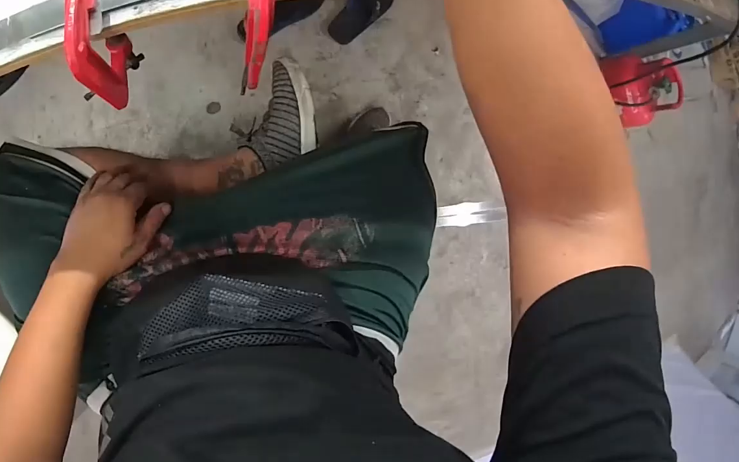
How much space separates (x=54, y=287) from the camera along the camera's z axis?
0.924 ft

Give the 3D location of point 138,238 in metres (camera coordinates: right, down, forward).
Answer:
(-0.236, 0.010, 0.363)

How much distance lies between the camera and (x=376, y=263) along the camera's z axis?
1.545 feet

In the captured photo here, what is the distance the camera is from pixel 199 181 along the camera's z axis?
51.7 cm

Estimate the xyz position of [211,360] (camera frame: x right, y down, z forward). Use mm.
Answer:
(-116, 101, 276)

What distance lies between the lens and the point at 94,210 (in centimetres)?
33.1

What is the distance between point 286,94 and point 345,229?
0.834 feet

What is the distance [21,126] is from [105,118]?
11.17 inches

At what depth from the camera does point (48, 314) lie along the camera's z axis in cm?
26.7

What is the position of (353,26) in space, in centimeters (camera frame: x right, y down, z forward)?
(-2.1, -56.8, 102.3)

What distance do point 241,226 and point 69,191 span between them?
20.9 cm

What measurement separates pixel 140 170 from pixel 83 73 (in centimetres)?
27.7

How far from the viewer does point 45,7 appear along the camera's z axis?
17.2 centimetres

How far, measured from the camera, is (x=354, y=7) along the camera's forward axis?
3.299ft

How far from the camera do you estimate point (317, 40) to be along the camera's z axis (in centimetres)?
99.8

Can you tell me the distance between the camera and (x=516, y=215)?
9.23 inches
